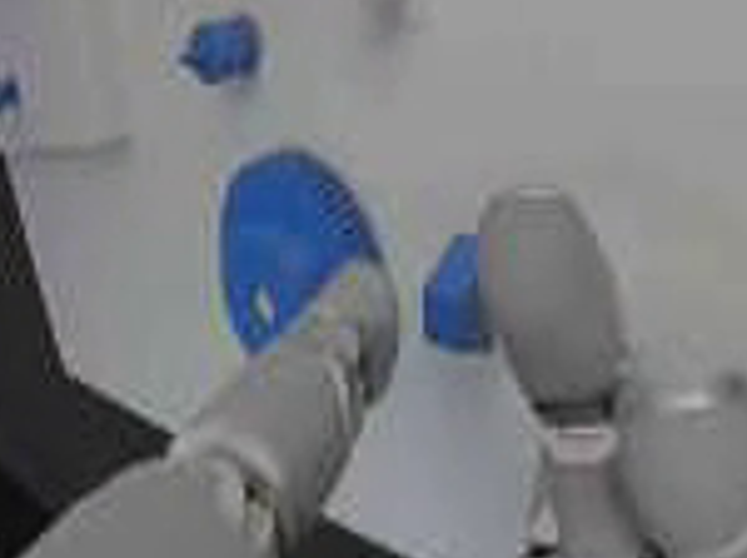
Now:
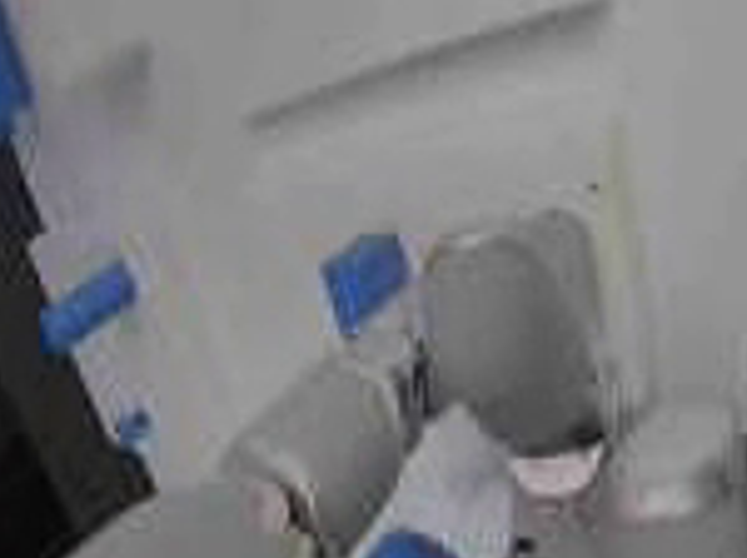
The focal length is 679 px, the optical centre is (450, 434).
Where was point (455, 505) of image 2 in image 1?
[344, 83]
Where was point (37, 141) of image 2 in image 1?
out of view
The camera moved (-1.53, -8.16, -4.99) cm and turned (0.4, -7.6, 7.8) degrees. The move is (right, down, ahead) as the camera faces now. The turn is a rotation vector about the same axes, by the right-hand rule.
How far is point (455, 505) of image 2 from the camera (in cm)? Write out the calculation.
Match in image 1: (344, 83)
Lens distortion: too large to triangulate
Depth ≈ 20.8 cm
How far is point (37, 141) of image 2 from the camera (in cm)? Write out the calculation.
Match in image 1: out of view, so can't triangulate
Depth ≈ 28.1 cm
